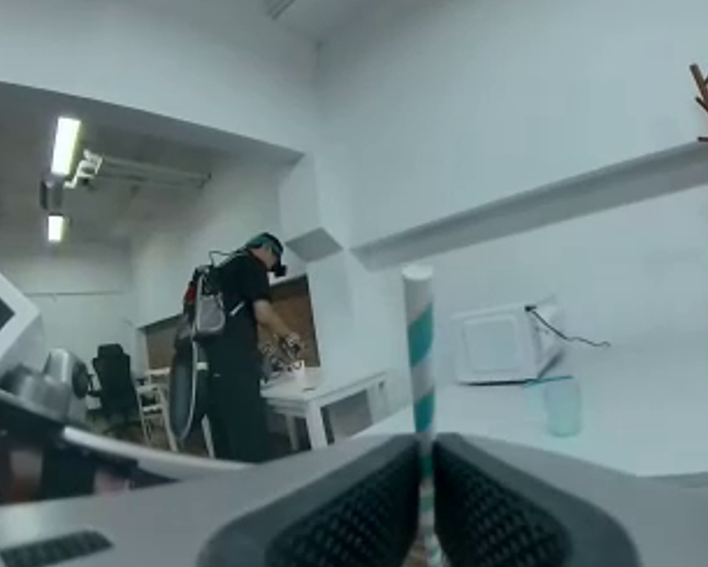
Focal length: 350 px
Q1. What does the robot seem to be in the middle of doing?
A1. It seems to be moving a straw, perhaps to put it in a cup.

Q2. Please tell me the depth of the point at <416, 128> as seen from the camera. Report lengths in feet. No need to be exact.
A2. 6

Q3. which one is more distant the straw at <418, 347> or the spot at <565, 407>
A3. spot at <565, 407>

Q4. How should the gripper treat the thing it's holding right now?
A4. Squeeze it gently so it doesn't get crushed or bent.

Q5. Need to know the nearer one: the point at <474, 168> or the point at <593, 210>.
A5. point at <593, 210>

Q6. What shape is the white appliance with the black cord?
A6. Boxy and rectangular

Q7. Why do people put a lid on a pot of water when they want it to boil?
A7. To trap heat so it boils faster

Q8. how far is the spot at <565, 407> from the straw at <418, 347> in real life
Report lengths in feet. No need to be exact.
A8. 2

